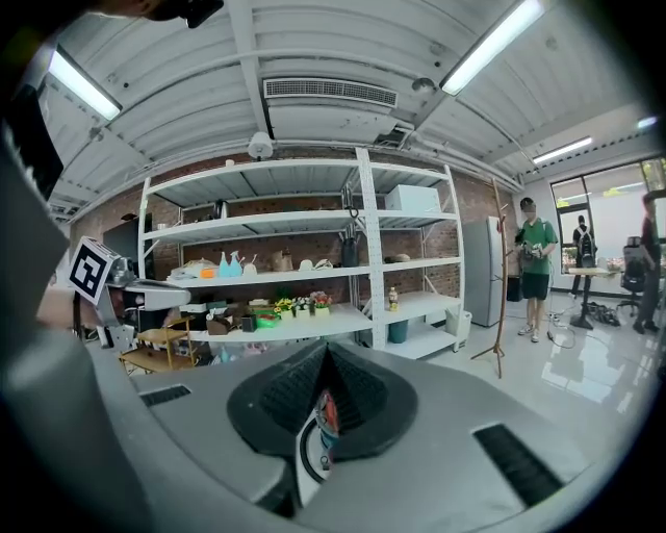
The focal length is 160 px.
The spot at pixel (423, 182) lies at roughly 1.39 m from the camera.
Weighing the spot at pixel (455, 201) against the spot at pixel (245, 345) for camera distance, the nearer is the spot at pixel (455, 201).
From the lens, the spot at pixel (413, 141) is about 1.52 m away.
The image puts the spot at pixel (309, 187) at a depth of 1.51 m.
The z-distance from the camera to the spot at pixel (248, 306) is 1.43 m.
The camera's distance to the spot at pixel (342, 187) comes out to 1.56 m.
